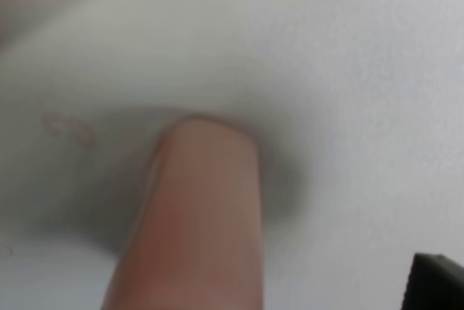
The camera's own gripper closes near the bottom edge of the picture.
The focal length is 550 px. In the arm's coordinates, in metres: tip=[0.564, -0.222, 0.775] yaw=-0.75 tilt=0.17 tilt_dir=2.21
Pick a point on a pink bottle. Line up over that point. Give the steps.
Pink bottle: pixel (191, 251)
Spot straight below the gripper: (209, 202)
Gap right in the image ≈ 0.002 m
Gap up in the image ≈ 0.020 m (measured parallel to the ground, though from here the point appears below the landing spot)
Image right, in the arm's axes = (cos(yaw), sin(yaw)) = (cos(-0.75), sin(-0.75)) = (0.732, -0.682)
Image up, in the arm's axes = (-sin(yaw), cos(yaw)) = (0.682, 0.732)
Move = gap right · image right + gap up · image up = 0.002 · (0.732, -0.682) + 0.020 · (0.682, 0.732) = (0.015, 0.013) m
New position = tip + move = (0.564, -0.222) + (0.015, 0.013) = (0.579, -0.209) m
Distance to move = √(0.015² + 0.013²) = 0.01985 m
Lined up before moving (within 0.02 m)? 0.01985 < 0.02, so yes
